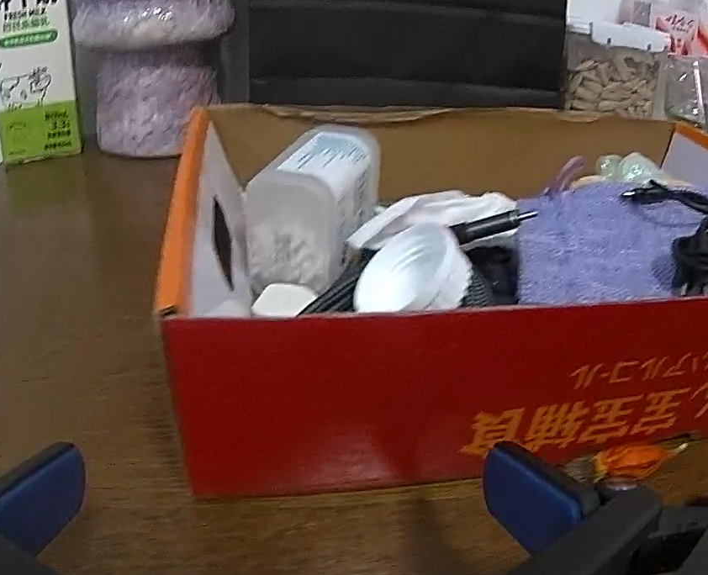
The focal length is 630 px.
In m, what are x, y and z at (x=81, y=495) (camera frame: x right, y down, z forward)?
(-0.064, 0.050, 0.133)

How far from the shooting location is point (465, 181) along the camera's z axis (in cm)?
39.4

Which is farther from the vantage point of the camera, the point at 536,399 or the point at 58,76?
the point at 58,76

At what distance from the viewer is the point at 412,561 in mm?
174

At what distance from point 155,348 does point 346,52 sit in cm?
30.0

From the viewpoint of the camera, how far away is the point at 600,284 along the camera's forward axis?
0.792 ft

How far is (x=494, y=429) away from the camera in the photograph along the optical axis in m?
0.188

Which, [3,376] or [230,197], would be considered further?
[230,197]

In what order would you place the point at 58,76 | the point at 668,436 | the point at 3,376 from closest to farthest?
the point at 668,436
the point at 3,376
the point at 58,76

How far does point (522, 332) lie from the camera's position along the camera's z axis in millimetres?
168

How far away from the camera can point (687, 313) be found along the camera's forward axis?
17.6 cm

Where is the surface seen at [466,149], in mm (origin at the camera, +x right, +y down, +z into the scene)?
(71, -86, 382)

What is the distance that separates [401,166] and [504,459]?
27.4 centimetres

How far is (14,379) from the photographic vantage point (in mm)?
236

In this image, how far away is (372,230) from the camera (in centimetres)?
23.4

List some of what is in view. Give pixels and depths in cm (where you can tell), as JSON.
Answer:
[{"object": "red cardboard box", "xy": [527, 395], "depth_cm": 18.2}, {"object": "clear plastic jar", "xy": [309, 210]}, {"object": "seed jar", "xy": [615, 76], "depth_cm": 49.5}, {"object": "white lid", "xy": [409, 273], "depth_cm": 21.0}, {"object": "milk carton", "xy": [31, 34], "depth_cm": 43.5}]

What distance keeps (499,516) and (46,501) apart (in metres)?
0.098

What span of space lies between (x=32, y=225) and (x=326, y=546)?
301 millimetres
